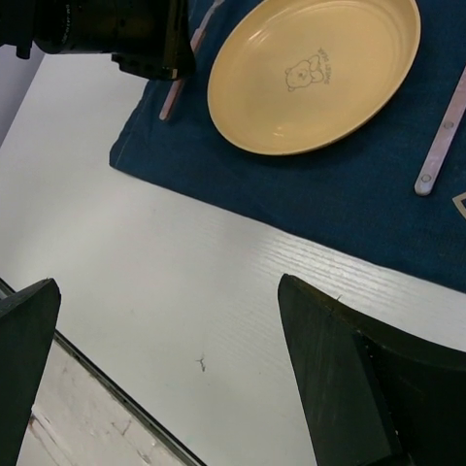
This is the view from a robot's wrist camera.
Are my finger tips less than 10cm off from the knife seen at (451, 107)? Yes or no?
no

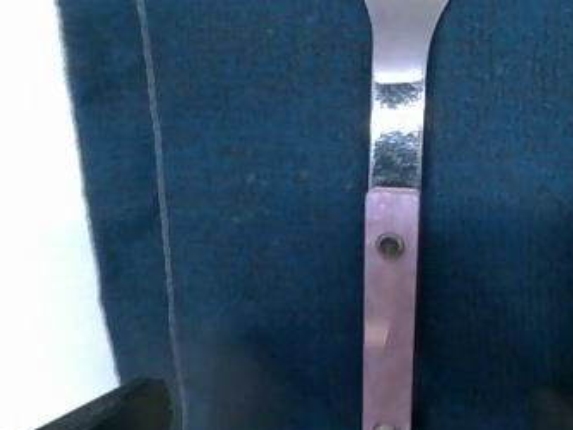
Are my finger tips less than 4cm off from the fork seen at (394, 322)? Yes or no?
yes

